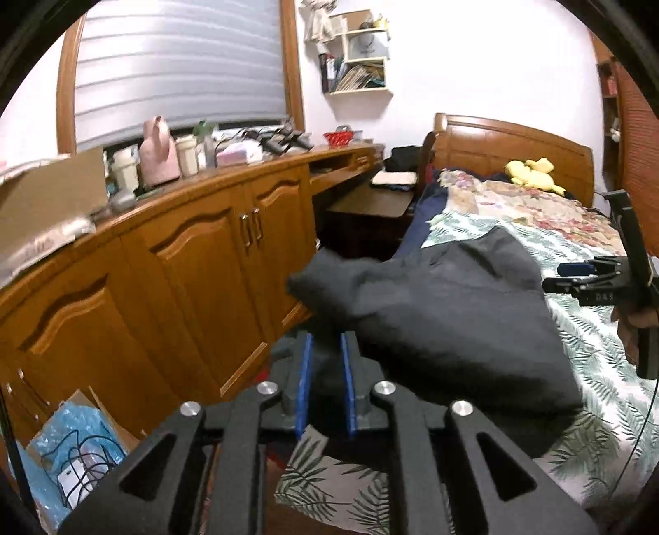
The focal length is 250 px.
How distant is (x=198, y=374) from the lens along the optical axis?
61.0cm

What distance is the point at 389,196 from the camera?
1.388m

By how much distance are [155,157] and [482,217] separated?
3.976 feet

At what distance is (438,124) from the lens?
157.0 cm

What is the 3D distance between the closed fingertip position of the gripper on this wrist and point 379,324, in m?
0.030

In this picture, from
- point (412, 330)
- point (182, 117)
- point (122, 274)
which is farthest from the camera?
point (182, 117)

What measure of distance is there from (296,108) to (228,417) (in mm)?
1803

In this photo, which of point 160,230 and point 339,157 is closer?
point 160,230

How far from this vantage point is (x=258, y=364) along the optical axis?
85.8 cm

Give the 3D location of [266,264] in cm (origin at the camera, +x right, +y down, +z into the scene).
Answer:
(-20.1, -3.3, 82.1)

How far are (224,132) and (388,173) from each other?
3.580 feet

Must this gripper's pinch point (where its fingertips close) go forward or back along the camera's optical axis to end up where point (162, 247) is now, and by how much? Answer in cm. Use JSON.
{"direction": "forward", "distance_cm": 33.9}

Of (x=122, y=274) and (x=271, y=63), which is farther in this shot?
(x=271, y=63)

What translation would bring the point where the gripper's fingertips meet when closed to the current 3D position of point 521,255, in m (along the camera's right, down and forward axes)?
(0.262, -0.060, 0.136)

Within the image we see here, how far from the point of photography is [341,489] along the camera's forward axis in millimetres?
198

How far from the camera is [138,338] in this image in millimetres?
433

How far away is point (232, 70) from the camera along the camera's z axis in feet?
3.138

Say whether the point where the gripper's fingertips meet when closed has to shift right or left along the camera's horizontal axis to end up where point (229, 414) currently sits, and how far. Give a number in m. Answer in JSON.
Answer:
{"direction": "left", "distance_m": 0.030}

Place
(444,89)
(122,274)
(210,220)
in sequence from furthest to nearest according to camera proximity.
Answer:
(444,89) → (210,220) → (122,274)

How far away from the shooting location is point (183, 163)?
717mm

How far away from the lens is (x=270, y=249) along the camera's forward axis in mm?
828

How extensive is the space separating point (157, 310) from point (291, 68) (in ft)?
5.490

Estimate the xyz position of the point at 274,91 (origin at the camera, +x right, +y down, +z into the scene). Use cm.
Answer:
(-33.4, -116.4, 127.7)

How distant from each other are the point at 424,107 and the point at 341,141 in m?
0.790

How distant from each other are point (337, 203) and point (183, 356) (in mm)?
1116

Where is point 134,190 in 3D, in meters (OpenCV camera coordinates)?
(-0.604, -0.263, 0.592)

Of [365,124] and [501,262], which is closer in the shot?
[501,262]
